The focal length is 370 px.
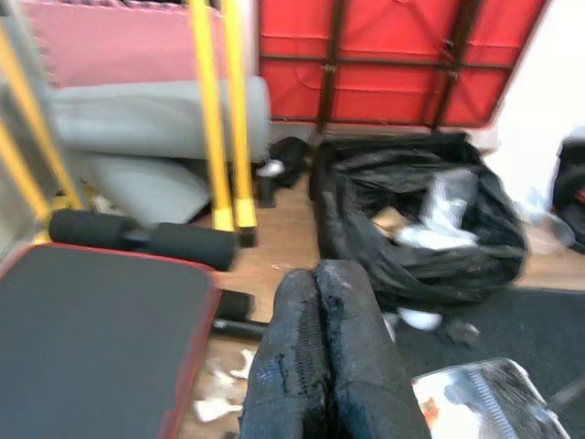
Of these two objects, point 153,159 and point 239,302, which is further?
point 153,159

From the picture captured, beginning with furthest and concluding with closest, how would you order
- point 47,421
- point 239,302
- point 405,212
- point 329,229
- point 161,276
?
point 405,212
point 329,229
point 239,302
point 161,276
point 47,421

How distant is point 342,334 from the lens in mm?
69

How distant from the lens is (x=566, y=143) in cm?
130.7

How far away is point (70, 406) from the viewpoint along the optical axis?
0.32 m

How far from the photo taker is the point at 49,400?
12.88 inches

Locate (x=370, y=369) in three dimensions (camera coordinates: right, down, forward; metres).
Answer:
(0.012, 0.025, 0.062)

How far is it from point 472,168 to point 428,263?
0.986ft

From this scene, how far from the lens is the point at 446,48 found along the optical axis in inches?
44.08

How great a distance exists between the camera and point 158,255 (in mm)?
480

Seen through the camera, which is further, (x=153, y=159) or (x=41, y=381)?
(x=153, y=159)

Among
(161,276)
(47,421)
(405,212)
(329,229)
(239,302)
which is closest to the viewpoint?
(47,421)

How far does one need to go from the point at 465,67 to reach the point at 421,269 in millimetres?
728

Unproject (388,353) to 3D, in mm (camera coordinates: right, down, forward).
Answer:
(16, 24, 66)

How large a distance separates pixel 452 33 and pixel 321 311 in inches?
49.04

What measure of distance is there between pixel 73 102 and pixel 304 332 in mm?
1080

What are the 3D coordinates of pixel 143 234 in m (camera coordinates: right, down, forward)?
(-0.205, 0.021, 0.490)

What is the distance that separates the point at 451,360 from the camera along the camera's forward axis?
88.3cm

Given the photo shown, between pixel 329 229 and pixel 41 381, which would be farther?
pixel 329 229

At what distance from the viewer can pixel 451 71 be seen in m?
1.13

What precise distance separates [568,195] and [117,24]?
150.7cm

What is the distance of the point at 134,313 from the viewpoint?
39.6 cm

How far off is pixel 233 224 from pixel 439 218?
59.2cm
